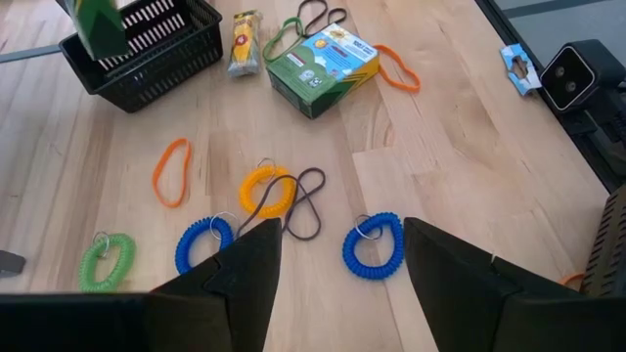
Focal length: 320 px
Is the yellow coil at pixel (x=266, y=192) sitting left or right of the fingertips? left
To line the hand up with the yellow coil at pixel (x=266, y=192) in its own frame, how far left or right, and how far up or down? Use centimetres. left 5.5 cm / down 5.5 cm
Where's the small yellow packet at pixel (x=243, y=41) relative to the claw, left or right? left
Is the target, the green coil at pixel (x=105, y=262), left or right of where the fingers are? left
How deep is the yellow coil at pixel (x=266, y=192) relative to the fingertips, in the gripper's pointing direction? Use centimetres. 17.0 cm
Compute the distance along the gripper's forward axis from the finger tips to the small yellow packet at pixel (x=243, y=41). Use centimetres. 28.7 cm
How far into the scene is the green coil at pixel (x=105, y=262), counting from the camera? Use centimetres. 27.7 cm
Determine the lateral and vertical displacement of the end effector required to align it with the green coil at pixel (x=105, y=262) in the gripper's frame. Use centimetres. left 19.6 cm / down 10.9 cm
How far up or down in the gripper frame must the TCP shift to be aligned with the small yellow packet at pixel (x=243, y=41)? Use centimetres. up 7.9 cm
